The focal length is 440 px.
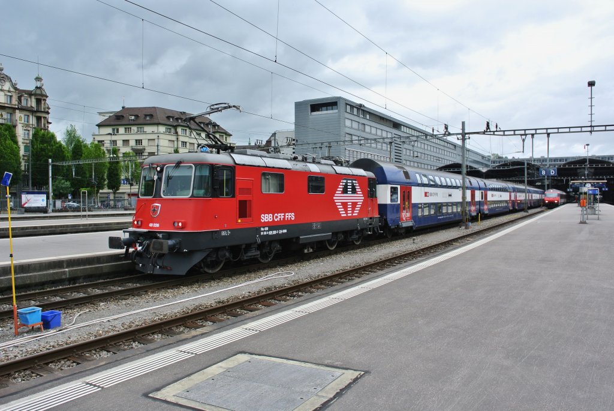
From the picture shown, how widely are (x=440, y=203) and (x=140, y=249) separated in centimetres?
2077

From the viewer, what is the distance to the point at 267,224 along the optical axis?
43.0 feet

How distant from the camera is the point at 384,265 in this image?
13789mm

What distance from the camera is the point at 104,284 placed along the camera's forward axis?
1104 centimetres

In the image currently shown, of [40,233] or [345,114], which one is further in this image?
[345,114]

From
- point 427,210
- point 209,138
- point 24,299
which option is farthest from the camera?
point 427,210

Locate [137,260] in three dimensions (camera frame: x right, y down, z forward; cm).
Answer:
(-440, 143, 1140)

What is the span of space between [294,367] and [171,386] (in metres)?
1.47

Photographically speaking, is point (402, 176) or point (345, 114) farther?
point (345, 114)

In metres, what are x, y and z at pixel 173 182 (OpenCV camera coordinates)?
(-3.44, -0.60, 11.30)

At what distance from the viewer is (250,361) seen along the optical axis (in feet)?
18.7

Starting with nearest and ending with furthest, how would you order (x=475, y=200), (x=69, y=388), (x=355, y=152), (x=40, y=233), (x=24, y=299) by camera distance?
(x=69, y=388) < (x=24, y=299) < (x=40, y=233) < (x=475, y=200) < (x=355, y=152)

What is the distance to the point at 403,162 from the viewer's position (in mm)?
75438

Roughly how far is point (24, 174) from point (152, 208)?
62.8m

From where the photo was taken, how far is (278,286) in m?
10.9

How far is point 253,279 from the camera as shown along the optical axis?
12.0 metres

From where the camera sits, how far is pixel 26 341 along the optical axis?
6.82m

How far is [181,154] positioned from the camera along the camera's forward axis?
451 inches

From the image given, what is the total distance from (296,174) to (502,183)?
38.7 meters

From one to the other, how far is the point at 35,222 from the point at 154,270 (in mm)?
21950

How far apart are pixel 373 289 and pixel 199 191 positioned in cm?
485

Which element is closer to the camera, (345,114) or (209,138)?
(209,138)

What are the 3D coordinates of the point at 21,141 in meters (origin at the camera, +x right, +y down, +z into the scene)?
(-46.08, -10.27, 70.94)
